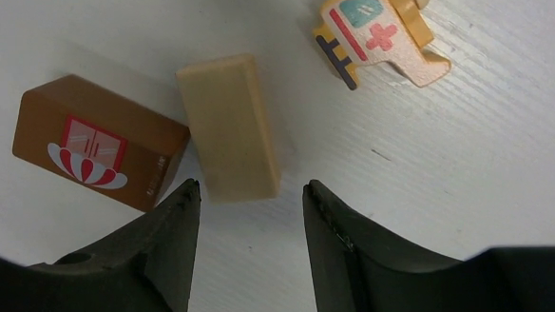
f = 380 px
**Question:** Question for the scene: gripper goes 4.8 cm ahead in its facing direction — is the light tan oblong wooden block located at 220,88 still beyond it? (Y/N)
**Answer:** N.

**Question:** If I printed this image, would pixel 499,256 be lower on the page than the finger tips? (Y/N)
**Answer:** Y.

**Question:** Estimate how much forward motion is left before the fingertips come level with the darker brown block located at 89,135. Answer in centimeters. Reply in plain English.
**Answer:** 0.9 cm ahead.

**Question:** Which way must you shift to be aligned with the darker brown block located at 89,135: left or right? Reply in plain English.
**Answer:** From what I can see, left.

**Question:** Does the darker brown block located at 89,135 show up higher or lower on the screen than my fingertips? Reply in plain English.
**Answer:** The darker brown block located at 89,135 is higher in the photo.

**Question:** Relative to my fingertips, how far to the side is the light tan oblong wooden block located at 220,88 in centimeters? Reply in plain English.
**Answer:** 1.1 cm left, approximately.

